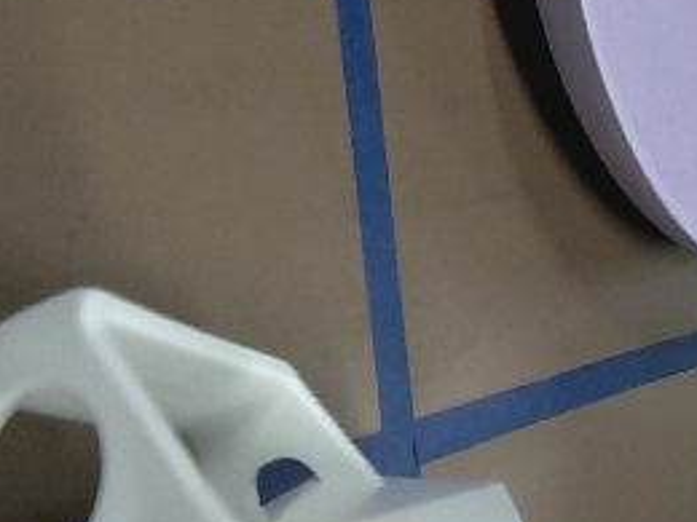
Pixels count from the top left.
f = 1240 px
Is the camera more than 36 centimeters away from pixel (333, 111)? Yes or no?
no
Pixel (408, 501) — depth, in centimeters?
21.1 centimeters
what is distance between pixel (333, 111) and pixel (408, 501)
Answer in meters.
0.081 meters
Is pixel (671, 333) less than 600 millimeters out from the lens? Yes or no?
yes
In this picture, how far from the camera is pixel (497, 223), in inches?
11.1 inches
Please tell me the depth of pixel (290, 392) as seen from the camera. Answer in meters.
0.229 meters
